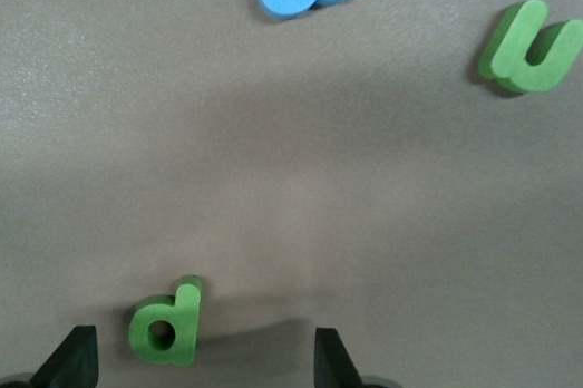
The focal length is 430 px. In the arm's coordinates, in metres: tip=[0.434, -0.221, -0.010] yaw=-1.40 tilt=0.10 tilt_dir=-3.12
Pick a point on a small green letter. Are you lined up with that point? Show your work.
Small green letter: at (175, 312)
Where the gripper would land: (204, 357)
Error right in the image: about -0.009 m
Error up in the image: about 0.023 m
Image right, in the arm's axes = (cos(yaw), sin(yaw)) = (cos(-1.40), sin(-1.40)) = (0.170, -0.985)
Image up, in the arm's axes = (-sin(yaw), cos(yaw)) = (0.985, 0.170)
Move = error right * image right + error up * image up = -0.009 * (0.170, -0.985) + 0.023 * (0.985, 0.170) = (0.021, 0.013) m
New position = tip + move = (0.434, -0.221) + (0.021, 0.013) = (0.455, -0.208) m
Distance to move = sqrt(0.021^2 + 0.013^2) = 0.025 m
Lined up (within 0.02 m)? 0.025 >= 0.02, so no
